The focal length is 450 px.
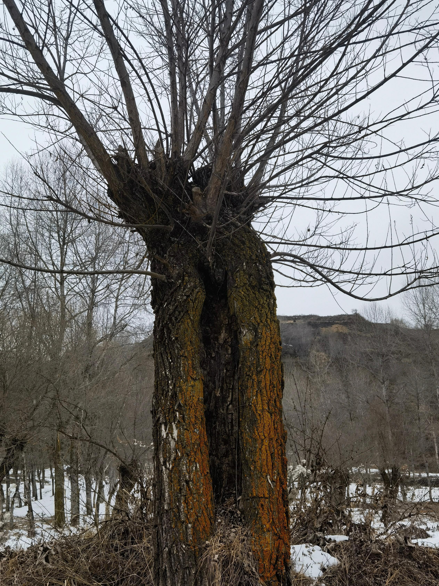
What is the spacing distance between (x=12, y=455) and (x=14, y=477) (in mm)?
13544

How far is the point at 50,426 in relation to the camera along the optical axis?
24.3ft

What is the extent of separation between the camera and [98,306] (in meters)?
16.2

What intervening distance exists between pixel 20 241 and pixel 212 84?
12.1 meters

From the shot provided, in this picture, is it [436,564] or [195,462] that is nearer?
[195,462]

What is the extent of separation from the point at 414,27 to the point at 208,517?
3.29m

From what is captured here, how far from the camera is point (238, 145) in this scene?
3206 mm

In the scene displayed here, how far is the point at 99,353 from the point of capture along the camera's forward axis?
50.0ft

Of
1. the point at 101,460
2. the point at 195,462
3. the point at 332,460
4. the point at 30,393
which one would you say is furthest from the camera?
the point at 30,393

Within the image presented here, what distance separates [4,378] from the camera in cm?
1136

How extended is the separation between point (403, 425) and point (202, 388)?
1912 centimetres

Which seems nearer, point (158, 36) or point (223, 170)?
point (223, 170)

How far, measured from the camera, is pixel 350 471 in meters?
7.84

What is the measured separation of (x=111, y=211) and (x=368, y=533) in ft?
11.5

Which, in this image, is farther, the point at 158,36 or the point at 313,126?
the point at 158,36

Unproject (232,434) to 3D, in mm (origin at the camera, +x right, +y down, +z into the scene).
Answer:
(87, 960, 3090)

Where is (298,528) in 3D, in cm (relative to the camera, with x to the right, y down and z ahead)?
(73, 217, 425)

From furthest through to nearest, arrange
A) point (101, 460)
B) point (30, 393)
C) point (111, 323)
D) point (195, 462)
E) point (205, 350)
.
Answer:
point (111, 323) → point (30, 393) → point (101, 460) → point (205, 350) → point (195, 462)

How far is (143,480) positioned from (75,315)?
38.9ft

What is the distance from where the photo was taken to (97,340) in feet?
50.6

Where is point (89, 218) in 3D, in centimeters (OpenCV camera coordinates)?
(-83, -48, 285)

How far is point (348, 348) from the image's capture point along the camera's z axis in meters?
27.4

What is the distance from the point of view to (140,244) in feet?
16.6
